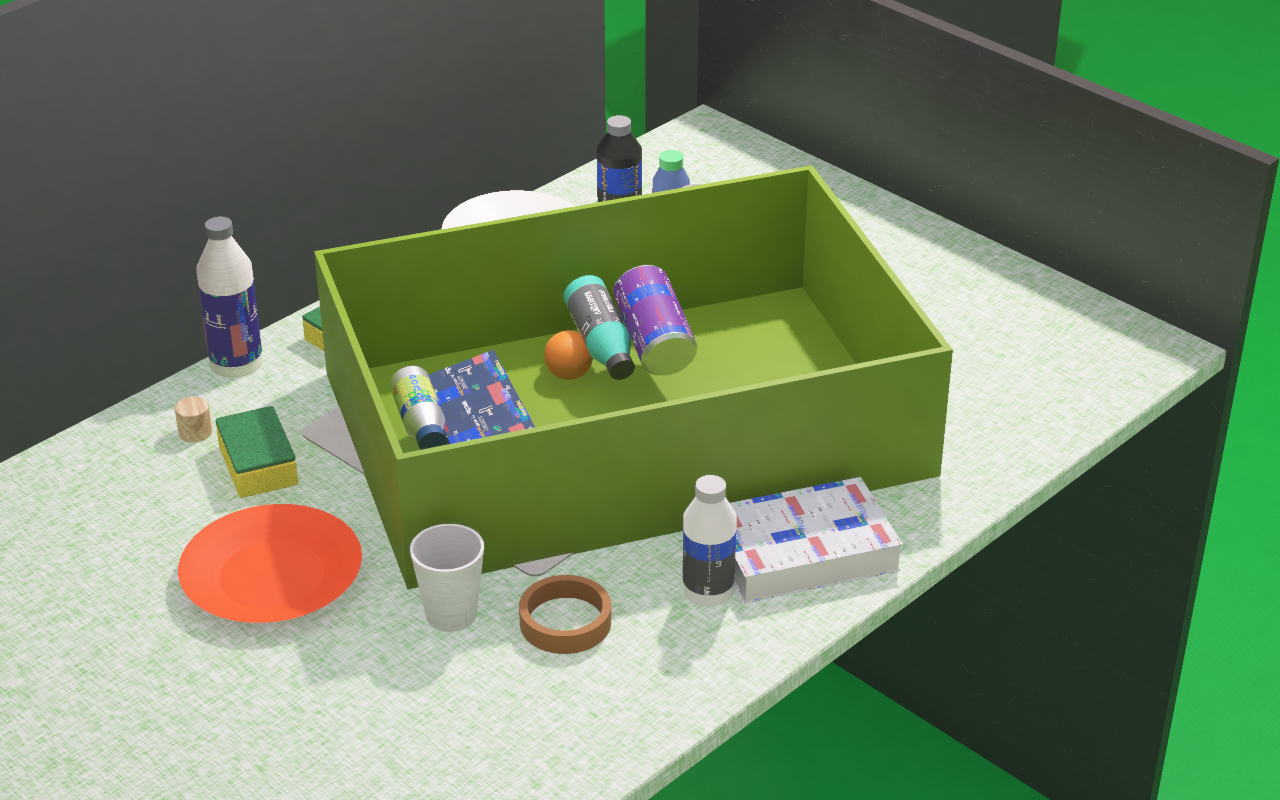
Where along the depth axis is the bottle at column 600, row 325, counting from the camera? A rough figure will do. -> It's 2.6 metres away.
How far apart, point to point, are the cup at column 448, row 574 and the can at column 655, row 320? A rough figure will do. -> Just about 0.5 metres.
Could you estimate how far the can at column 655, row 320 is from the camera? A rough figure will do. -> Estimated at 2.6 metres.
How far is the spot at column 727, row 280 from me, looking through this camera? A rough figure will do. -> 2.8 metres, roughly.
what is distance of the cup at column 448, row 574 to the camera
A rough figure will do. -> It's roughly 2.2 metres from the lens.
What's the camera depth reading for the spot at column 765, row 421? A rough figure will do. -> I'd say 2.4 metres.
